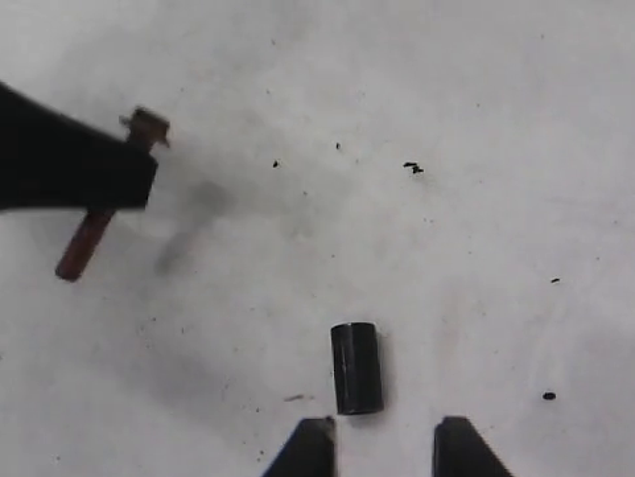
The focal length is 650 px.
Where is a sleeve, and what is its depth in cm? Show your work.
Position in the image: (355, 370)
Endpoints: (353, 322), (361, 414)
Size in pixels = sqrt((361 - 353)^2 + (414 - 322)^2) = 92 px
Physical size ≈ 3.5 cm
Distance = focal length * physical size / size in pixels = 650 * 3.5 / 92 = 24.7 cm
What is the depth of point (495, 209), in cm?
26.6
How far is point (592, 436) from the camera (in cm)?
23.9
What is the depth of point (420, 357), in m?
0.257
